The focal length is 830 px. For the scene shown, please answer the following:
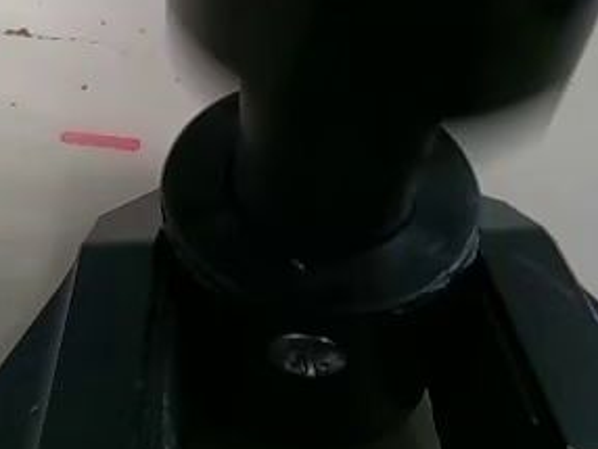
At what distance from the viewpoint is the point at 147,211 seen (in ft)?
0.261

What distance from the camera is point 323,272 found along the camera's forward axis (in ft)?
0.231

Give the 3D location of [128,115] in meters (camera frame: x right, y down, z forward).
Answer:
(-0.025, -0.016, 0.118)

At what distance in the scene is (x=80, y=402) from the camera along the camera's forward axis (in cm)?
6.1

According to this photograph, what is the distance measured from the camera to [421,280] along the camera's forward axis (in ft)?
0.231

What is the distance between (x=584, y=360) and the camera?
67mm

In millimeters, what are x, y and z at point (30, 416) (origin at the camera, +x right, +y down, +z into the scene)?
(-21, 15, 62)

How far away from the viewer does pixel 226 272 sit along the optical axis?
0.070 metres

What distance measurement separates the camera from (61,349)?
0.065m

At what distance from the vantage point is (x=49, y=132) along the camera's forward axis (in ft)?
0.376

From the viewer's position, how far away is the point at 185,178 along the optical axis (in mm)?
75

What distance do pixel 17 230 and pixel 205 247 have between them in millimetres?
44

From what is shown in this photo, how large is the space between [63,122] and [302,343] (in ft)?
0.203

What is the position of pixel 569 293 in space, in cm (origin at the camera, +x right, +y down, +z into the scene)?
(2.3, 0.6, 7.3)
